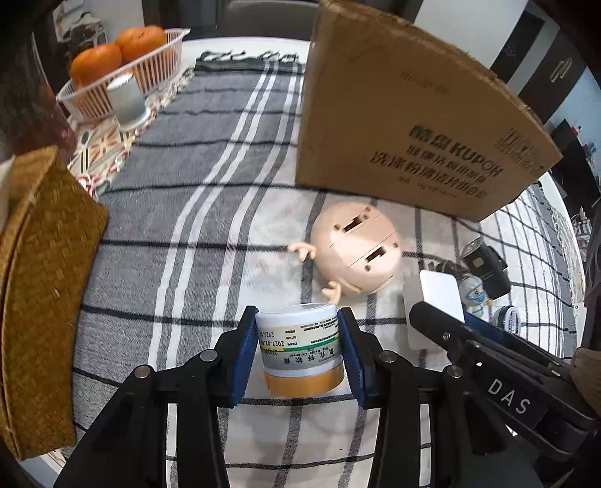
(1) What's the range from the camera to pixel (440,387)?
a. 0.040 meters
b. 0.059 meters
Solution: b. 0.059 meters
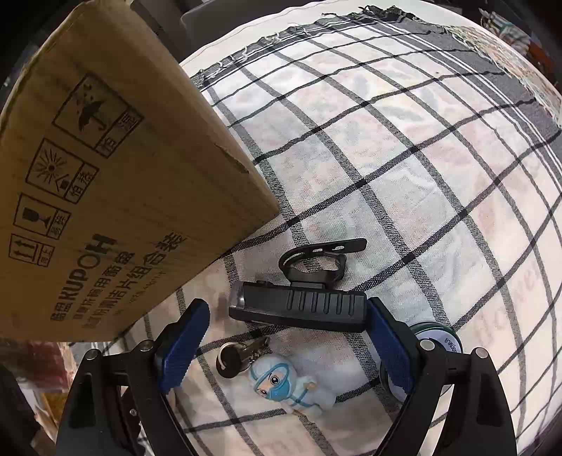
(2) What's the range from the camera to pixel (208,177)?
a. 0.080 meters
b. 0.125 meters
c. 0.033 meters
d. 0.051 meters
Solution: a. 0.080 meters
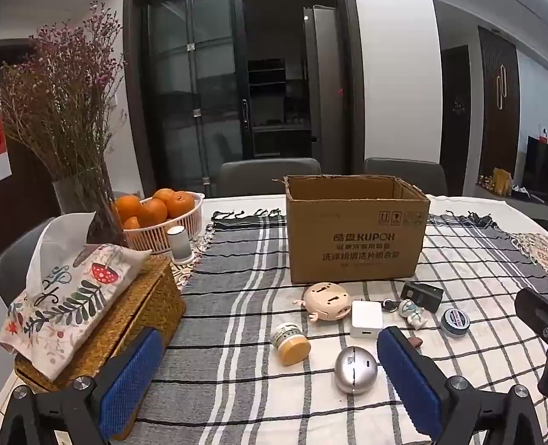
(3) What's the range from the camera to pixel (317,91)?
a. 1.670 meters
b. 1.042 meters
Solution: a. 1.670 meters
